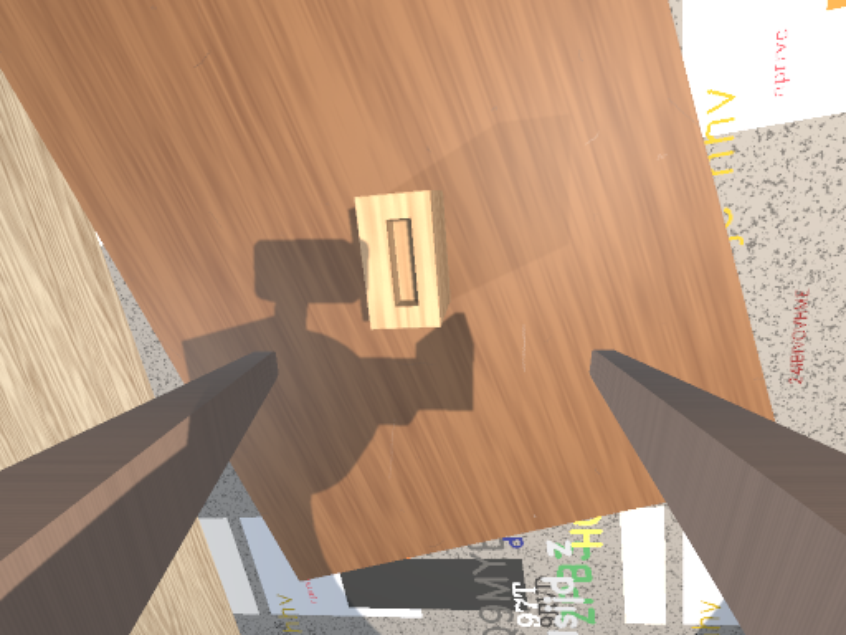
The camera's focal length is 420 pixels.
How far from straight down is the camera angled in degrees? 19
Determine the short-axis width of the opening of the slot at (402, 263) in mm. 13
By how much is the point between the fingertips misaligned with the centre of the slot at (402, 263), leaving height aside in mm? 32
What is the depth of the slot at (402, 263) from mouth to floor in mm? 16
